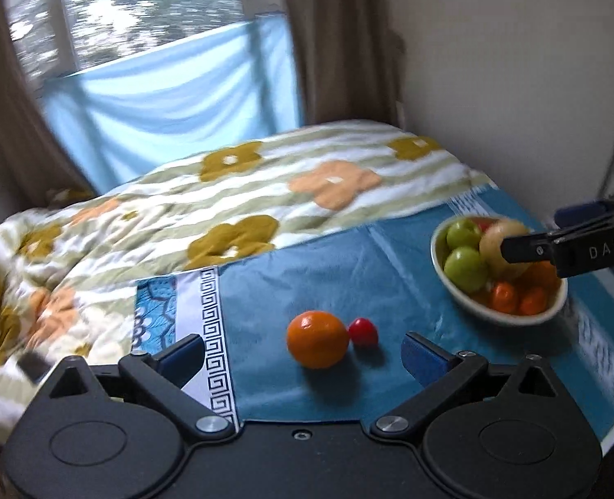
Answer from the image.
Of the point at <151, 194> and the cream bowl @ <463, 302>, nearest the camera position is the cream bowl @ <463, 302>.
Seen from the camera, the small red tomato @ <363, 332> lies at a depth of 30.1 centimetres.
The photo places the blue cloth @ <332, 269> at a depth of 40.6 centimetres.
Of the point at <490, 275> and the point at <325, 39>, nearest the camera position is the point at <490, 275>.
